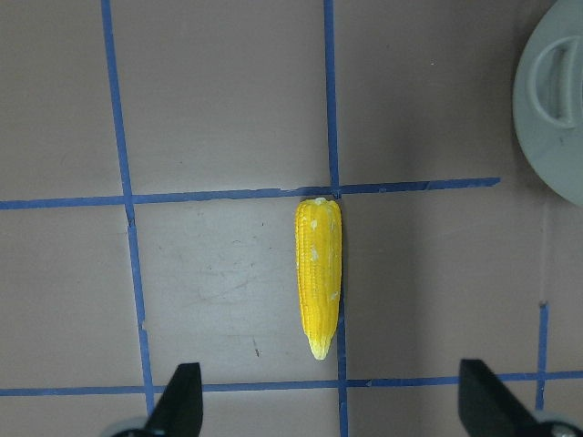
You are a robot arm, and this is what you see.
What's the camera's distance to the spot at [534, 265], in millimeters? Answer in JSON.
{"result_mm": 484}

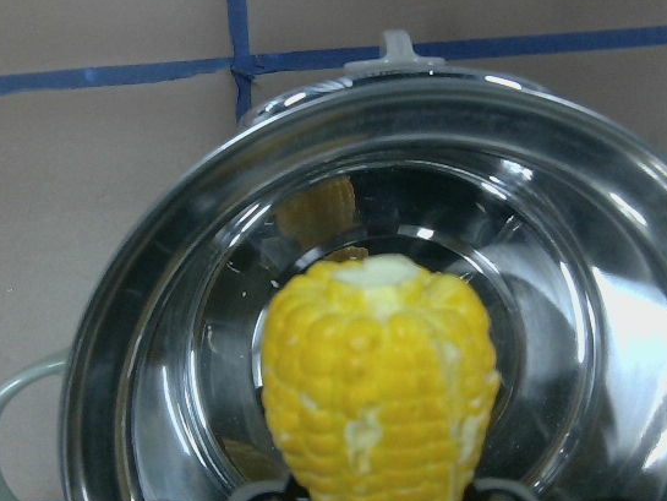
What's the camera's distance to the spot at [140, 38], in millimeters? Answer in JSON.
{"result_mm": 278}

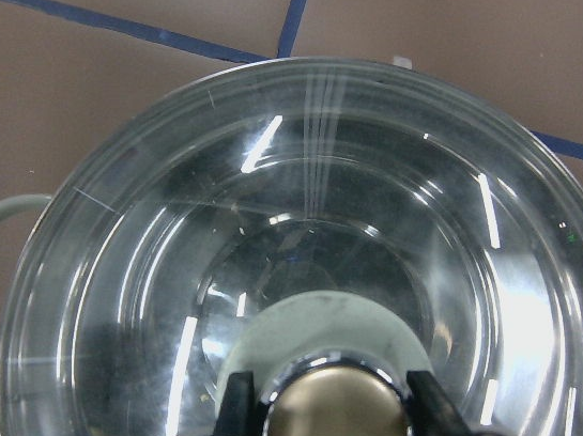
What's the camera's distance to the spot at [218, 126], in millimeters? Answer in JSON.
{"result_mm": 197}

